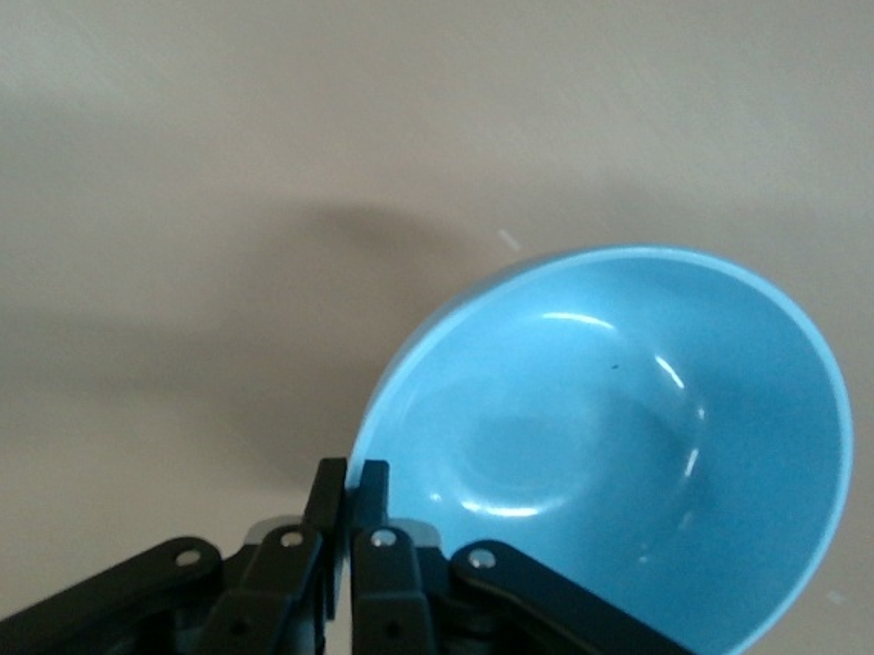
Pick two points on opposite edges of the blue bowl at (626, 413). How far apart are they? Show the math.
True size ≈ 12.2 cm
Edge pixels: (410, 339), (842, 507)
Size in the image = √((842 - 410)² + (507 - 339)²) = 464 px
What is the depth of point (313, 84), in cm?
23.1
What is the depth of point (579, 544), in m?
0.189
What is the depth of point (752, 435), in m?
0.173
